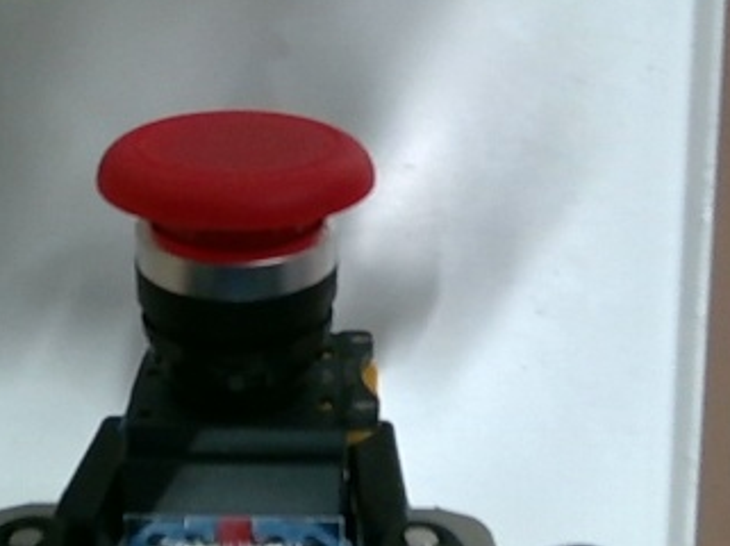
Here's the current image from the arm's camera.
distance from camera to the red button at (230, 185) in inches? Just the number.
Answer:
5.0
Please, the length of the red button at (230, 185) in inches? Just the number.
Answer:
1.6
